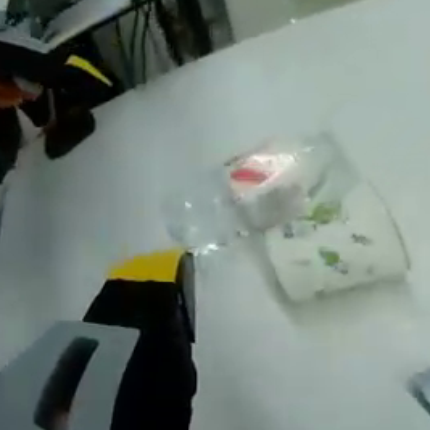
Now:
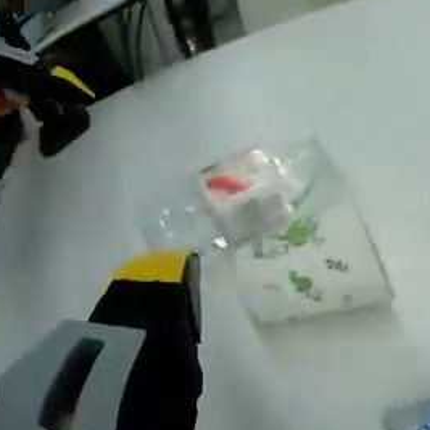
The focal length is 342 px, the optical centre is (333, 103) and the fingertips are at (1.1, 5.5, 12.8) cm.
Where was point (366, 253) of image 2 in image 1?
[387, 228]
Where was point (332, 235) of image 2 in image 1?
[356, 214]
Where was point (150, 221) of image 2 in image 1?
[174, 214]
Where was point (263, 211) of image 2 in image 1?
[283, 200]
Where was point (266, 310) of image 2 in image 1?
[296, 284]
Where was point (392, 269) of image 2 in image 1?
[410, 243]
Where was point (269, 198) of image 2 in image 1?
[289, 188]
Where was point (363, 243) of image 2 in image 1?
[384, 219]
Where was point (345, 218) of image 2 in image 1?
[367, 197]
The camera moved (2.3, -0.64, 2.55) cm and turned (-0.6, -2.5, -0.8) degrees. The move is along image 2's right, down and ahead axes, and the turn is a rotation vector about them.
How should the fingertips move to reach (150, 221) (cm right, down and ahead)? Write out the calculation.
Same point in image 1: (174, 214)
Lens distortion: too large to triangulate
Depth ≈ 27.2 cm
Right of the camera ≈ -17.0 cm
Down from the camera ≈ 11.0 cm
From the fingertips = (right, down, depth) - fingertips = (-17.0, 11.0, 27.2) - (1.1, 5.5, 12.8) = (-18.1, 5.5, 14.4) cm
Would closing now pinch that exact spot? no
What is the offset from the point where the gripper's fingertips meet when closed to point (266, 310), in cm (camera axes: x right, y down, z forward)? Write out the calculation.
Same point in image 1: (296, 284)
Lens distortion: too large to triangulate
Depth ≈ 16.6 cm
Right of the camera ≈ -3.8 cm
Down from the camera ≈ 11.8 cm
From the fingertips = (right, down, depth) - fingertips = (-3.8, 11.8, 16.6) - (1.1, 5.5, 12.8) = (-4.9, 6.3, 3.8) cm
Would closing now pinch that exact spot? no
